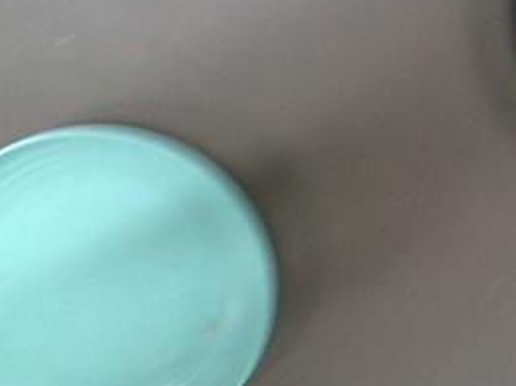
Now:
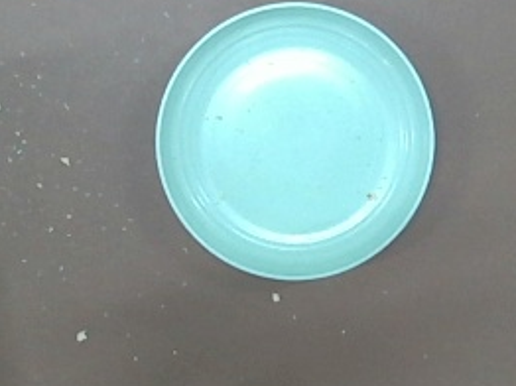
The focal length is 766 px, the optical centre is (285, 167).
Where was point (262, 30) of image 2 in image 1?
[19, 167]
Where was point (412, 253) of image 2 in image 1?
[274, 376]
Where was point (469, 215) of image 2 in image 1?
[332, 320]
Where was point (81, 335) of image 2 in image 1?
out of view
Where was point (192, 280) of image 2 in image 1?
out of view
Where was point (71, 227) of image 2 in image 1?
out of view
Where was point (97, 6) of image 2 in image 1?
out of view
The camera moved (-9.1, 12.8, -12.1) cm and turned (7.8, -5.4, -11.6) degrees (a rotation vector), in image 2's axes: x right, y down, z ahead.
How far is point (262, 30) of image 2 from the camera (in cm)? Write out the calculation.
Same point in image 1: (19, 167)
Lens distortion: small
With the camera's turn undone = (19, 167) rotated by (-7.8, 5.4, 11.6) degrees = (91, 224)
Shift in y = 224 - 30 = 194 px
Pixels from centre = 224 - 167 = 57 px
Depth = (focal length × move down - pixels from centre × move ahead) / shift = (766 × 12.8 - 57 × (-12.1)) / 194 = (9804.8 - (-689.7)) / 194 = 10494.5 / 194 = 54.1 cm
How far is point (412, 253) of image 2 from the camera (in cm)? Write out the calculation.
Same point in image 1: (274, 376)
Lens distortion: small
With the camera's turn undone = (274, 376) rotated by (-7.8, 5.4, 11.6) degrees = (292, 493)
Shift in y = 493 - 253 = 240 px
Pixels from centre = 493 - 167 = 326 px
Depth = (focal length × move down - pixels from centre × move ahead) / shift = (766 × 12.8 - 326 × (-12.1)) / 240 = (9804.8 - (-3944.6)) / 240 = 13749.4 / 240 = 57.3 cm
